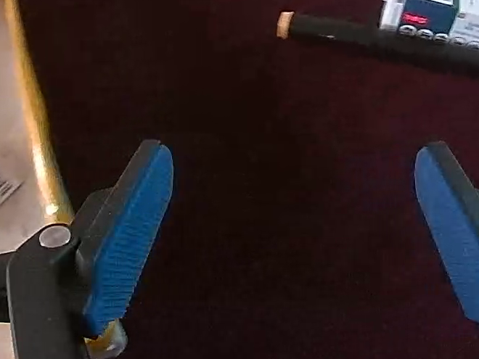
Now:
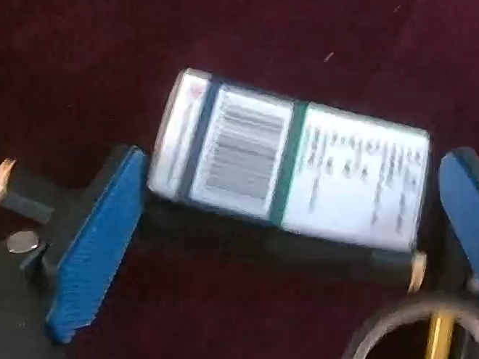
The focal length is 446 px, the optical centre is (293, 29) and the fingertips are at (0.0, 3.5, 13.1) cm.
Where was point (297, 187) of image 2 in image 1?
out of view
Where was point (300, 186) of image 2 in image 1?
out of view
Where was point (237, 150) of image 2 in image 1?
out of view
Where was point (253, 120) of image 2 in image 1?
out of view
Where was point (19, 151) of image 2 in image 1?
[289, 16]
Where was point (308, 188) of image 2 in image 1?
out of view
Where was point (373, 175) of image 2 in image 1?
out of view
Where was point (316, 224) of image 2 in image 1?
[473, 13]
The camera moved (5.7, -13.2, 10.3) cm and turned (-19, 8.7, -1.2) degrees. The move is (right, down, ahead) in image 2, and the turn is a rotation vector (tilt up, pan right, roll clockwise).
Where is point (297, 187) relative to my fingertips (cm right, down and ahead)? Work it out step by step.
Same point in image 1: out of view, so can't triangulate
Depth ≈ 11.5 cm
Right of the camera ≈ 0.1 cm
Down from the camera ≈ 4.3 cm
From the fingertips = (right, down, depth) - fingertips = (0.1, 4.3, 11.5) - (0.0, 3.5, 13.1) = (0.1, 0.8, -1.6) cm
If I closed now, would that point be between the fingertips? yes
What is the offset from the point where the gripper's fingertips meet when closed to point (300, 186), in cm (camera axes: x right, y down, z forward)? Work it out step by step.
Same point in image 1: out of view, so can't triangulate
Depth ≈ 11.6 cm
Right of the camera ≈ 0.2 cm
Down from the camera ≈ 4.3 cm
From the fingertips = (right, down, depth) - fingertips = (0.2, 4.3, 11.6) - (0.0, 3.5, 13.1) = (0.2, 0.8, -1.5) cm
If I closed now, would that point be between the fingertips? yes
